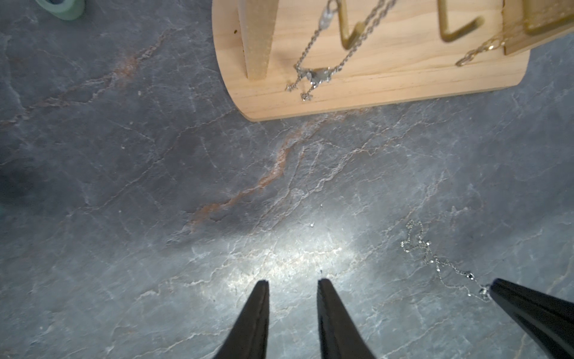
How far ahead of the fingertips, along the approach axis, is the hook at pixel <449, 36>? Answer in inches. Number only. 4.9
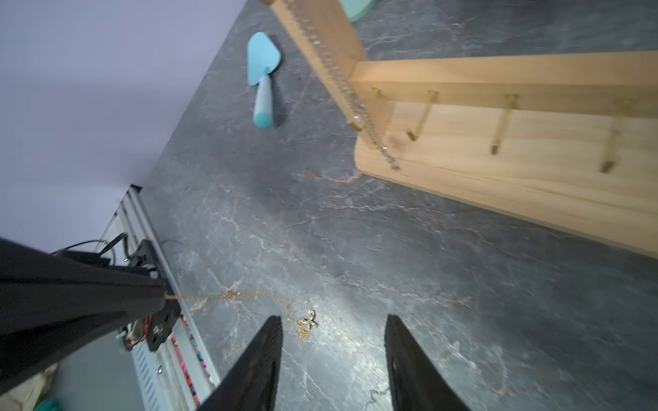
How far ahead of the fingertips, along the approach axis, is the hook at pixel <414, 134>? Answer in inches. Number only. 6.2
